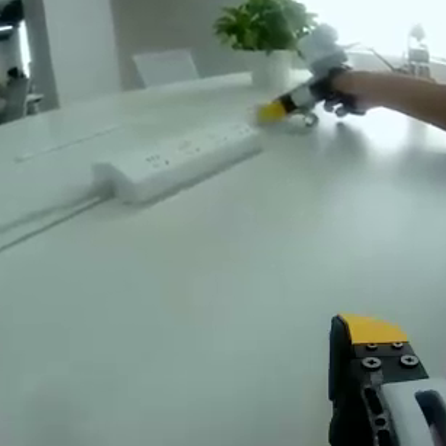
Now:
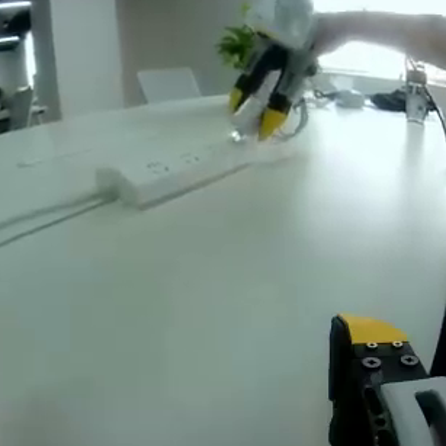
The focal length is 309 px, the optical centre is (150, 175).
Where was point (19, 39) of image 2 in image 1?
[13, 28]
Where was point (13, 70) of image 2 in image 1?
[8, 59]
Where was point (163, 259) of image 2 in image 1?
[165, 263]
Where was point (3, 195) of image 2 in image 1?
out of view
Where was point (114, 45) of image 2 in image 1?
[108, 30]
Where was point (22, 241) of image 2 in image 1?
[19, 247]
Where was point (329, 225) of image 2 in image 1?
[337, 220]
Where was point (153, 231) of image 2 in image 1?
[153, 231]
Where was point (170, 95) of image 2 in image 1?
[167, 78]
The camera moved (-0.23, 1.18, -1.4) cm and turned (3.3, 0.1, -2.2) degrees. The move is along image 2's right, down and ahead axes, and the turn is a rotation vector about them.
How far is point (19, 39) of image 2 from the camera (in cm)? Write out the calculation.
In image 1: (13, 28)
Lens distortion: too large to triangulate
Depth ≈ 424.2 cm
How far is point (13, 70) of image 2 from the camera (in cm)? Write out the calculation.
In image 1: (8, 59)
Lens distortion: too large to triangulate
Depth ≈ 431.5 cm
